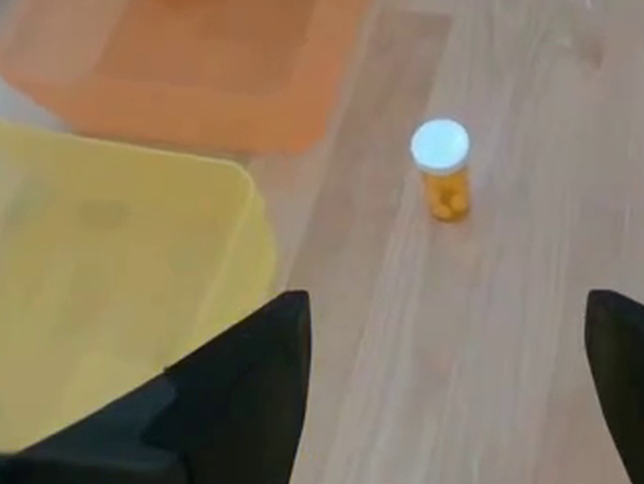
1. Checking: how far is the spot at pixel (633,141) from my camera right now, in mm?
Roughly 328 mm.
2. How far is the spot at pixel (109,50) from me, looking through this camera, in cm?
Its depth is about 44.3 cm.
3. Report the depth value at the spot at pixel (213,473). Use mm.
68 mm or so.
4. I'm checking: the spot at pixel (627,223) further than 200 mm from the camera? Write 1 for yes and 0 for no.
1
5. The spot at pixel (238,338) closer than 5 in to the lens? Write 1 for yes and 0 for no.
1
